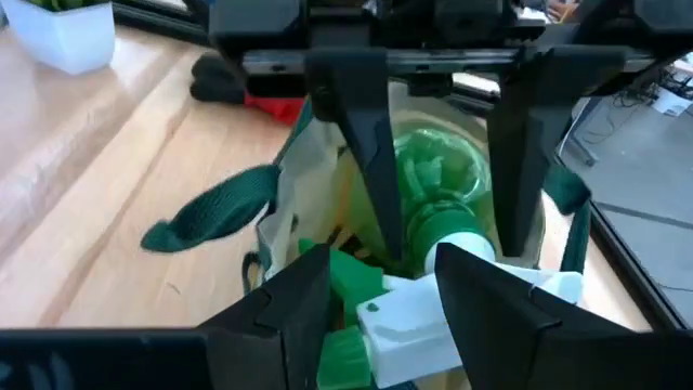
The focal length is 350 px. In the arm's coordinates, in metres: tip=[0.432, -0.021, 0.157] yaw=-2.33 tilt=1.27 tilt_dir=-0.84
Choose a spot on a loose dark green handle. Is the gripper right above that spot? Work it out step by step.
Loose dark green handle: at (211, 211)
Spot straight below the gripper: (368, 289)
Offset right in the image ≈ -0.061 m
Offset up in the image ≈ 0.031 m
Image right, in the arm's axes = (cos(yaw), sin(yaw)) = (cos(-2.33), sin(-2.33)) = (-0.688, -0.725)
Image up, in the arm's axes = (-sin(yaw), cos(yaw)) = (0.725, -0.688)
Move = offset right × image right + offset up × image up = -0.061 × (-0.688, -0.725) + 0.031 × (0.725, -0.688) = (0.064, 0.023) m
Target = tip + move = (0.432, -0.021) + (0.064, 0.023) = (0.496, 0.002) m
Distance to move = √(0.064² + 0.023²) = 0.068 m
Lined up (within 0.02 m)? 0.068 ≥ 0.02, so no
